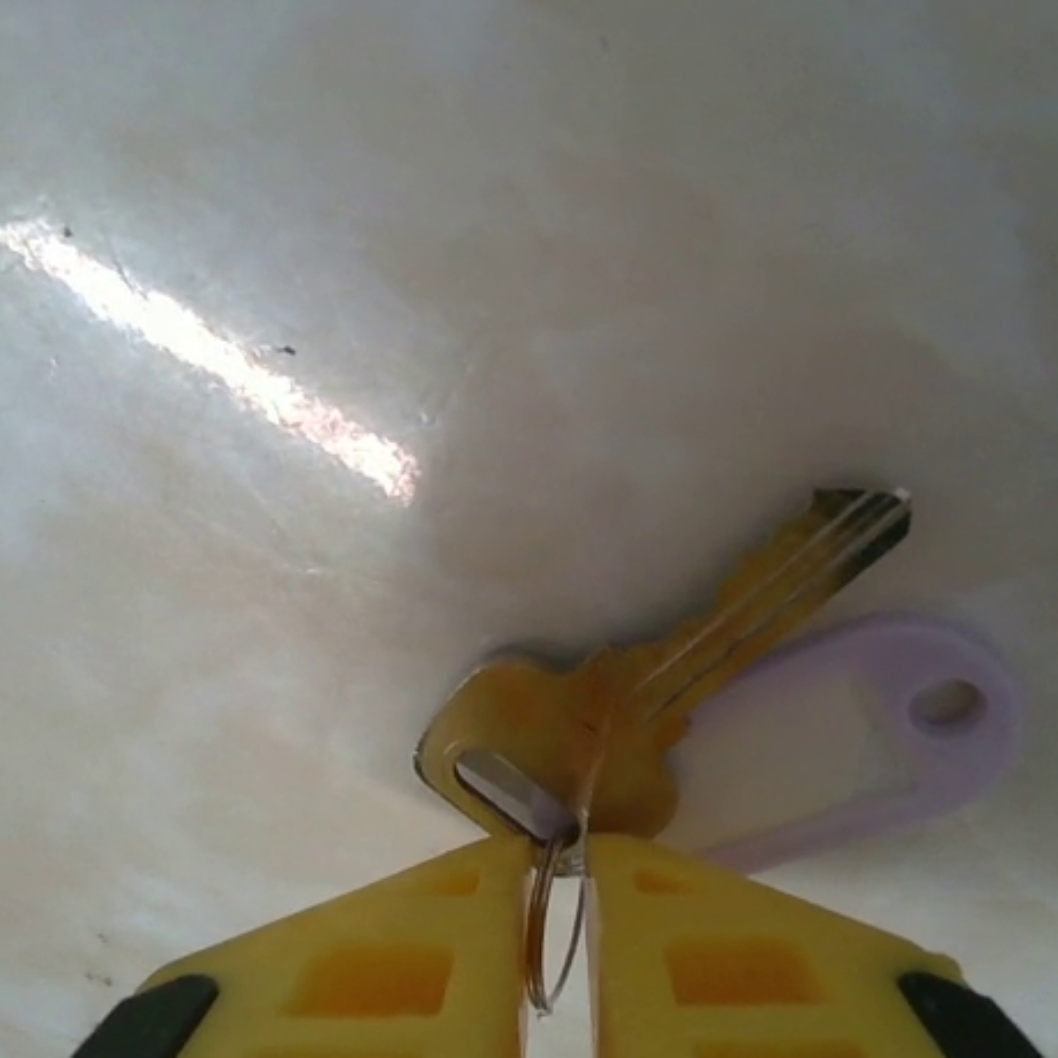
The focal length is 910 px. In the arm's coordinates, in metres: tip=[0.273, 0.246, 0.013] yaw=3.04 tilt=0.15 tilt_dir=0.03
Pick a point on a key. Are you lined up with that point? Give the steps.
Key: at (540, 745)
Going straight down, the gripper lands at: (567, 837)
Offset right in the image ≈ -0.002 m
Offset up in the image ≈ 0.016 m
Image right, in the arm's axes = (cos(yaw), sin(yaw)) = (cos(3.04), sin(3.04)) = (-0.995, 0.101)
Image up, in the arm's axes = (-sin(yaw), cos(yaw)) = (-0.101, -0.995)
Move = offset right × image right + offset up × image up = -0.002 × (-0.995, 0.101) + 0.016 × (-0.101, -0.995) = (0.000, -0.016) m
New position = tip + move = (0.273, 0.246) + (0.000, -0.016) = (0.273, 0.230) m
Distance to move = √(0.000² + (-0.016)²) = 0.016 m
Lined up (within 0.02 m)? 0.016 < 0.02, so yes
